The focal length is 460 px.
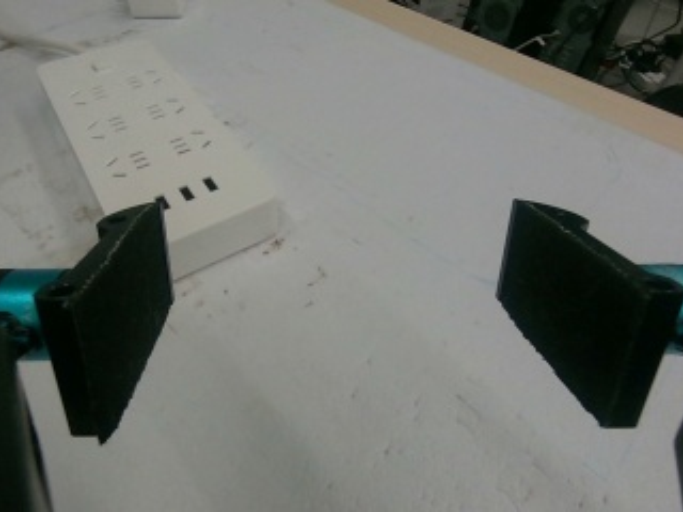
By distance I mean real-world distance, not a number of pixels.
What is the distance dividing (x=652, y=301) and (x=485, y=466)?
14.1cm

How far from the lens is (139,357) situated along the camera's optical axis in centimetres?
9.2

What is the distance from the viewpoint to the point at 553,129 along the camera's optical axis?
34.9cm

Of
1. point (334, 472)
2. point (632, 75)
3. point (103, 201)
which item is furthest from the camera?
point (632, 75)

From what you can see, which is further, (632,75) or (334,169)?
(632,75)

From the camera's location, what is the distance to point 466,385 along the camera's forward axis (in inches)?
8.57

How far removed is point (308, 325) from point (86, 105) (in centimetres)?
21.0

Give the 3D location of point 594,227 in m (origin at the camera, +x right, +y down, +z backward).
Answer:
(0.149, -0.017, -0.290)

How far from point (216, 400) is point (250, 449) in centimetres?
2.7

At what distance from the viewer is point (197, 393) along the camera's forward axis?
20.1 cm

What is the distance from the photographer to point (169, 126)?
0.278m

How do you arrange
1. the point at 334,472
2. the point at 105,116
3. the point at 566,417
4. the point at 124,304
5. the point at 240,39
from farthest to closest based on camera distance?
the point at 240,39, the point at 105,116, the point at 566,417, the point at 334,472, the point at 124,304

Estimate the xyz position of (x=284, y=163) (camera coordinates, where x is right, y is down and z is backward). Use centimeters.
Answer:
(-3.8, -6.2, -30.8)

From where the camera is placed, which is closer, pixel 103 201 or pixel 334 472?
pixel 334 472

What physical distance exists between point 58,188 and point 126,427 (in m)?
0.172

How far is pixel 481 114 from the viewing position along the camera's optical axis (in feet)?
1.171

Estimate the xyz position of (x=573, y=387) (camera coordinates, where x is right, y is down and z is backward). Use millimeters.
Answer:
(45, 26, -95)

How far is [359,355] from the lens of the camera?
0.222 m

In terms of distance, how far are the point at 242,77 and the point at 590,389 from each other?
14.02 inches

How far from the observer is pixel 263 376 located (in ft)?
0.689

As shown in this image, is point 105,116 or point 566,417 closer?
point 566,417

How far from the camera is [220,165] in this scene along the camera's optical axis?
257mm

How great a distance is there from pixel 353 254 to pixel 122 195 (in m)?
0.130
